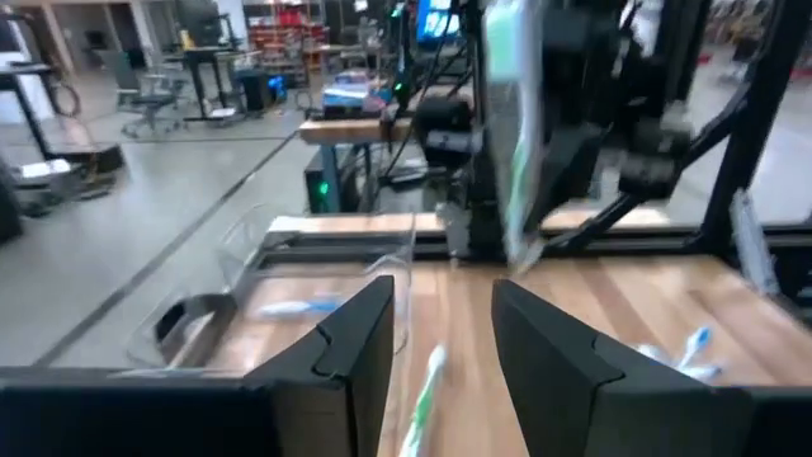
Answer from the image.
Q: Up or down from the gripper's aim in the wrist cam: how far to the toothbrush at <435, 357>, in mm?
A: Just 234 mm down.
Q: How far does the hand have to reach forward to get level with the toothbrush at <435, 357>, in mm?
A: The toothbrush at <435, 357>: 289 mm.
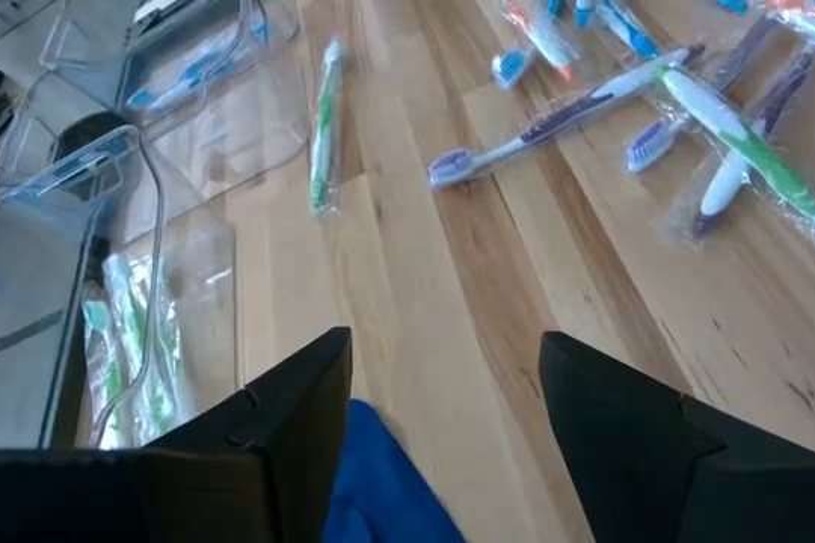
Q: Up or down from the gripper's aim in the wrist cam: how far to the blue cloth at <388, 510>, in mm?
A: Just 142 mm down.
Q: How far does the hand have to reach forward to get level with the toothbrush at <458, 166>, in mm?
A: The toothbrush at <458, 166>: 239 mm.
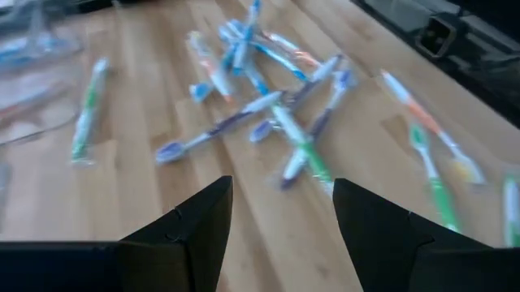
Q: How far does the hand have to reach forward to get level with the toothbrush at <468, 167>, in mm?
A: The toothbrush at <468, 167>: 151 mm.
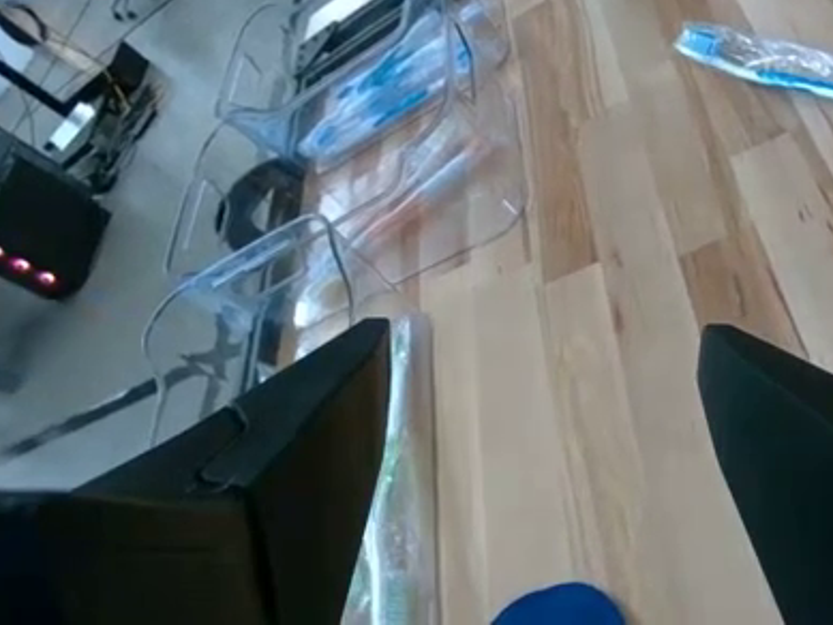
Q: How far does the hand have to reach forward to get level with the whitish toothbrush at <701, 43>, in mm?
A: The whitish toothbrush at <701, 43>: 379 mm.
